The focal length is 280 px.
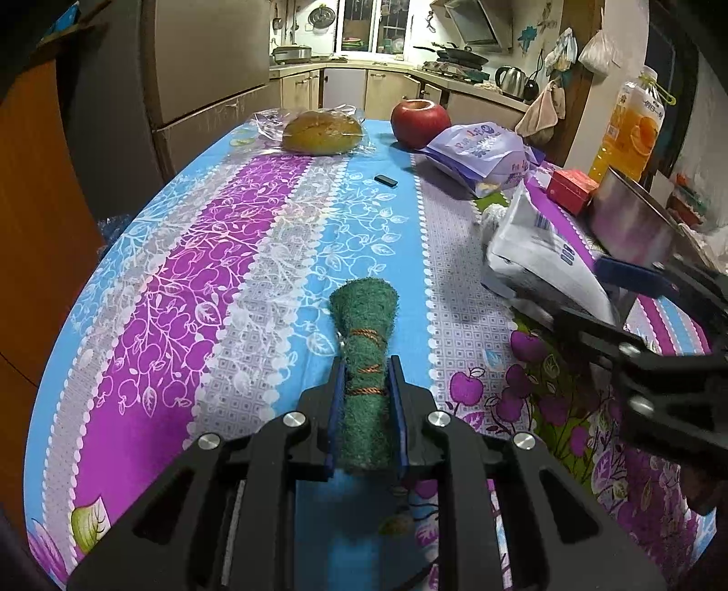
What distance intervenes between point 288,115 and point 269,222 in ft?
0.712

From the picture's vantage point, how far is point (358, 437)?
0.090 m

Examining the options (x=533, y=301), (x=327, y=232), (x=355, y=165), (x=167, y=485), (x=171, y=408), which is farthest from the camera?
(x=355, y=165)

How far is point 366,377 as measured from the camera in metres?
0.105

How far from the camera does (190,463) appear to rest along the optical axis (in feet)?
0.171

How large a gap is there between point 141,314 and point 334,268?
13.0 centimetres

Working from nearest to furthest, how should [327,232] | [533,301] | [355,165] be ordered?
[533,301] → [327,232] → [355,165]

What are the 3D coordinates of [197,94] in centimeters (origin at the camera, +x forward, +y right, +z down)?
(40.0, -37.3, -45.2)

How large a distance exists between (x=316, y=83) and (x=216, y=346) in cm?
235.5

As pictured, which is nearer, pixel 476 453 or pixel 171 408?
pixel 476 453

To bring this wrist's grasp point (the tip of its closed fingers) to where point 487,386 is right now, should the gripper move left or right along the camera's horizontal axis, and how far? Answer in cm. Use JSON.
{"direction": "right", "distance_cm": 6.1}

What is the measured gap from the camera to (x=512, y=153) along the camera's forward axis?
0.227m

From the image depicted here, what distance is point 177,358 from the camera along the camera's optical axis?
11.9 cm

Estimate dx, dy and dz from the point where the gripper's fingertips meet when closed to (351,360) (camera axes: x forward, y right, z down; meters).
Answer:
(-0.019, -0.006, -0.010)

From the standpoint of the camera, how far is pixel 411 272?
172 millimetres

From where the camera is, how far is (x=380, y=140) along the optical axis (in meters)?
0.329

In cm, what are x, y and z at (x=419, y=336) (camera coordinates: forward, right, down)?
(14.3, 2.7, 1.9)

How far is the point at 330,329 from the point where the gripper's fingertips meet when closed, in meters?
0.029

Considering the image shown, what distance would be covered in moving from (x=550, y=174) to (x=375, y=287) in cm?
42.3

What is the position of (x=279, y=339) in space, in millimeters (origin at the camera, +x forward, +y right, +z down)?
(134, -44, 19)

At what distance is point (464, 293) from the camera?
165 millimetres

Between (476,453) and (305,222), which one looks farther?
(305,222)

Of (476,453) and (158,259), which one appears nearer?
(476,453)

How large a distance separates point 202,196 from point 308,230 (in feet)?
0.418

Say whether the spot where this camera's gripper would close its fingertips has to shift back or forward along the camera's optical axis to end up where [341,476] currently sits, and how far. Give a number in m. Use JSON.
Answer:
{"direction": "back", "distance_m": 0.034}

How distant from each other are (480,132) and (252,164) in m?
0.253

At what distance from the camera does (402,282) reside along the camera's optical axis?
0.165 m
